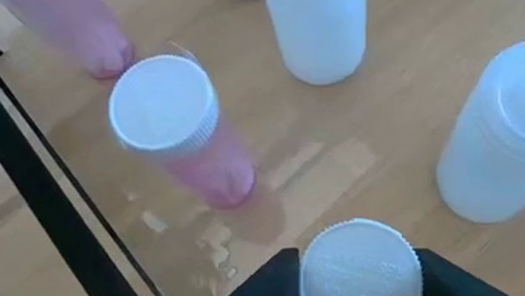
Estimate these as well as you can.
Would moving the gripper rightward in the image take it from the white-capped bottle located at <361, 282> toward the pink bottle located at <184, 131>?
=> no
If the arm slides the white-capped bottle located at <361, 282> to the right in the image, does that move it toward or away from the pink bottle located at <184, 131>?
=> away from
